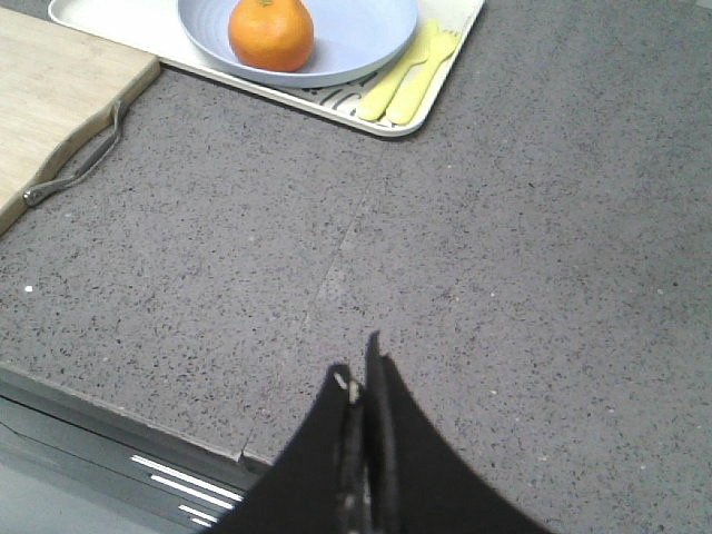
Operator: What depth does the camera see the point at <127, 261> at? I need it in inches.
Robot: Around 14.9 inches.
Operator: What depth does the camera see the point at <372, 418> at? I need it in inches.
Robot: Around 3.6 inches.
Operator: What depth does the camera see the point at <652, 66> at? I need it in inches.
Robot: Around 21.7 inches.
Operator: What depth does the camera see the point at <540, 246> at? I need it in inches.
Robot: Around 16.1 inches.
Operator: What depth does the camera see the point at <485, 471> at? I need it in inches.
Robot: Around 12.3 inches.
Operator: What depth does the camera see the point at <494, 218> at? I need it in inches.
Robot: Around 16.6 inches.
